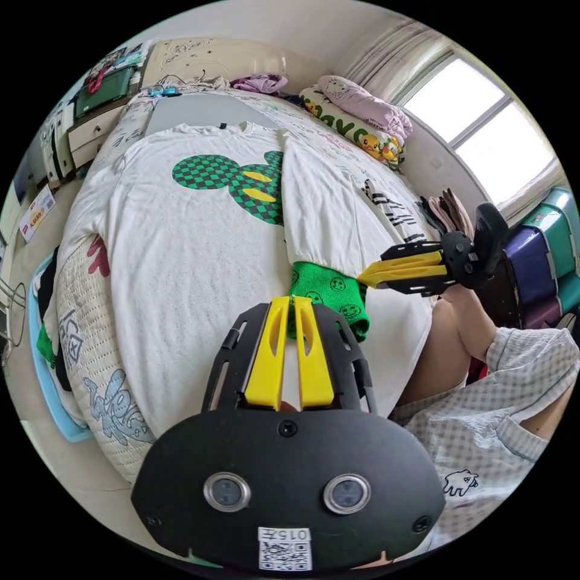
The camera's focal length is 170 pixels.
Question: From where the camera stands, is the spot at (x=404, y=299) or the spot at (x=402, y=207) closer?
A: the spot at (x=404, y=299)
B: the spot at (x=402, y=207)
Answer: A

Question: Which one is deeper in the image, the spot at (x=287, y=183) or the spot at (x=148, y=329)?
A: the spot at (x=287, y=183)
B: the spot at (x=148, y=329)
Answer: A

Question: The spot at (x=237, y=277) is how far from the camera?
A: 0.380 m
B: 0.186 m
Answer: B

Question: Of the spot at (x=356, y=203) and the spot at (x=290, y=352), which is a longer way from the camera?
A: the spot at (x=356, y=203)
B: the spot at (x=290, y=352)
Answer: A

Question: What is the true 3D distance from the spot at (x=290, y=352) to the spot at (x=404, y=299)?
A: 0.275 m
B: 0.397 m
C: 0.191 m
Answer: A

